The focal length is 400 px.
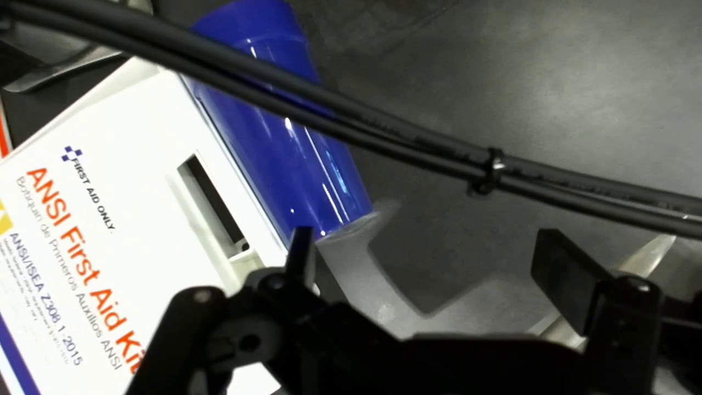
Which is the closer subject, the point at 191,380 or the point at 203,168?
the point at 191,380

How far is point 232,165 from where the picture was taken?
276 mm

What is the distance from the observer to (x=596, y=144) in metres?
0.29

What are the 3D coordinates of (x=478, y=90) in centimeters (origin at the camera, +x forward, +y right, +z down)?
(30.0, 9.5, -8.1)

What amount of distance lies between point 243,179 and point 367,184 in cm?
9.2

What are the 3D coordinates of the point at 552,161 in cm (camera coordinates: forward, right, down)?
(29.0, 14.5, -2.7)

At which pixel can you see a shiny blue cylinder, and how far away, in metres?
[295,170], 0.245 metres

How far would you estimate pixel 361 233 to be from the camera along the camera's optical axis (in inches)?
12.02

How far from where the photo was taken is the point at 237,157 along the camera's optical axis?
264 mm

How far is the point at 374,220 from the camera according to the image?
0.998ft

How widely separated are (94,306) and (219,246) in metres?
0.08

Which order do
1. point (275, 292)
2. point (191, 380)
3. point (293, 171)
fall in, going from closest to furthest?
1. point (191, 380)
2. point (275, 292)
3. point (293, 171)

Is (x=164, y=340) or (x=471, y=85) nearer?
(x=164, y=340)

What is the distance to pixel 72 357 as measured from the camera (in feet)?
0.83

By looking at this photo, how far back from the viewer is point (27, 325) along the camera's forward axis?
25.6 cm

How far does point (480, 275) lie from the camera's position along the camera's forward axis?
29.0cm

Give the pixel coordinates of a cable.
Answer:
(395,131)

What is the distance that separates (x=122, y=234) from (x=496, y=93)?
27.7cm

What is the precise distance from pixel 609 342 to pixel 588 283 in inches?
1.78
